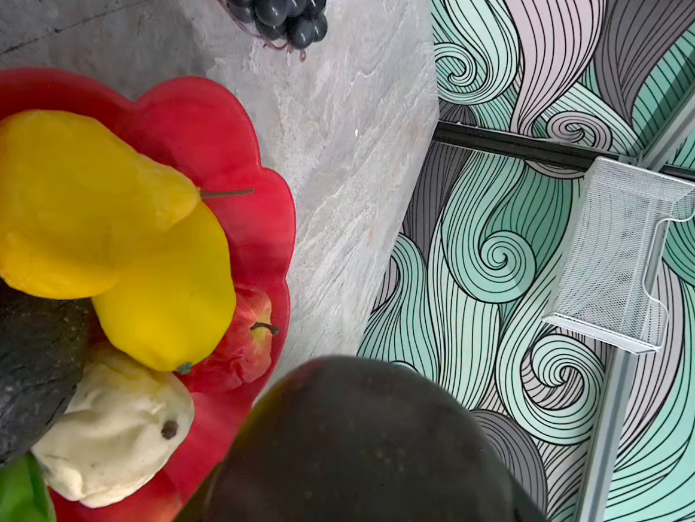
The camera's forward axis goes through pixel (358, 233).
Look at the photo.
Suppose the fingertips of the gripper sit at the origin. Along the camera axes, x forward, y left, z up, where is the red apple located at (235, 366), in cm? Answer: 12.7, 6.3, -1.0
